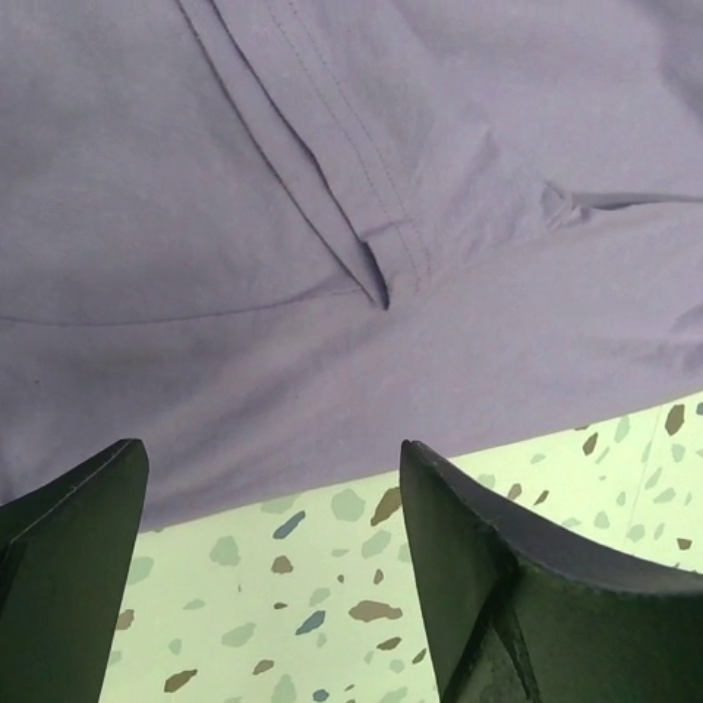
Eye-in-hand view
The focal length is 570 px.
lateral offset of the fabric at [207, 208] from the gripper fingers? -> 2.2 cm left
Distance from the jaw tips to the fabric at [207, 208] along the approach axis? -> 7.6 cm
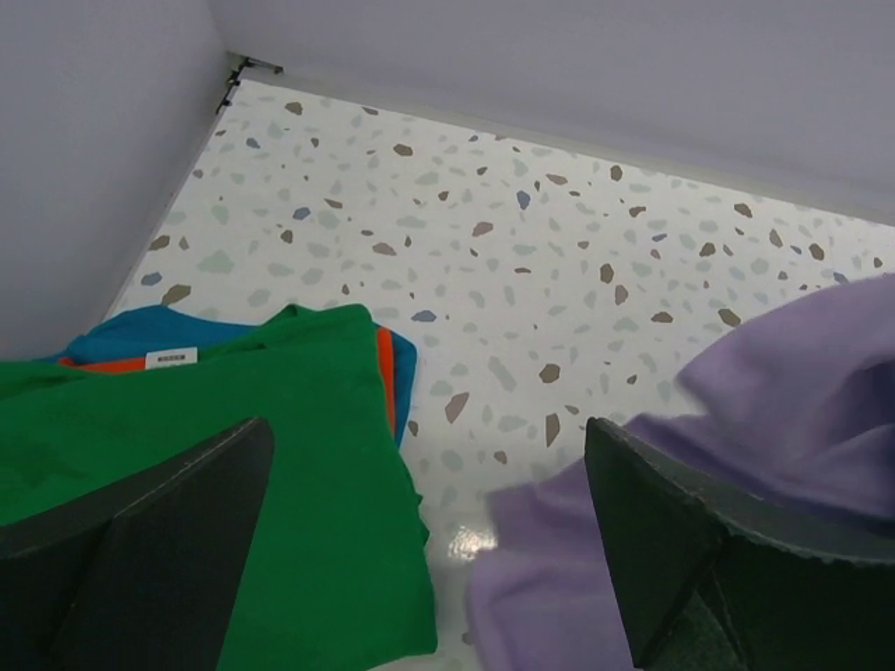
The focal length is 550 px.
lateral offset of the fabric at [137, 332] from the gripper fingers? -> 22.5 cm left
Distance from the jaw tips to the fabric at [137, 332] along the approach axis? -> 19.0 cm
